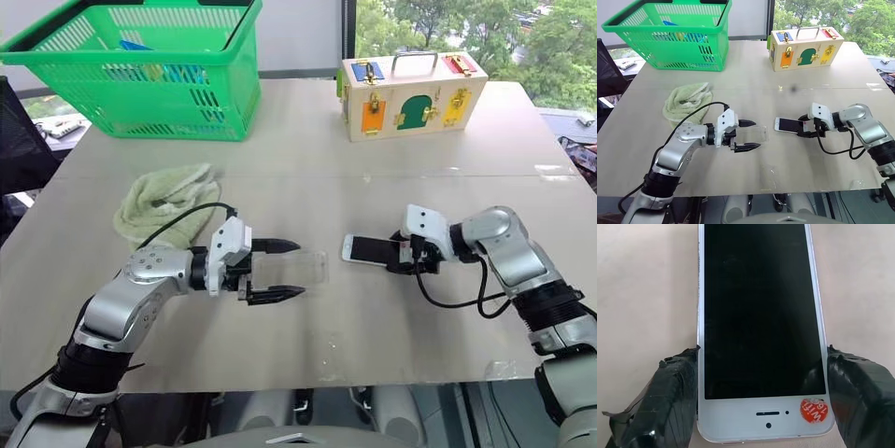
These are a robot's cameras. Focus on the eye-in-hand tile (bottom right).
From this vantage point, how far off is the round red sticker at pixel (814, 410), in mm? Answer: 94 mm
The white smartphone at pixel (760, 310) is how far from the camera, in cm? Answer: 10.5 cm
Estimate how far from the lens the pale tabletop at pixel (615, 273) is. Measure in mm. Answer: 116 mm
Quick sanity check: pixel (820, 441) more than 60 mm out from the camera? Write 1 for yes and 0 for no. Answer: 1
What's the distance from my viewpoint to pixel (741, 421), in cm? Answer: 9.2 cm
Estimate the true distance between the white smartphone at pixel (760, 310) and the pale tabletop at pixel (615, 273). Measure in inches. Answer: 3.0 in
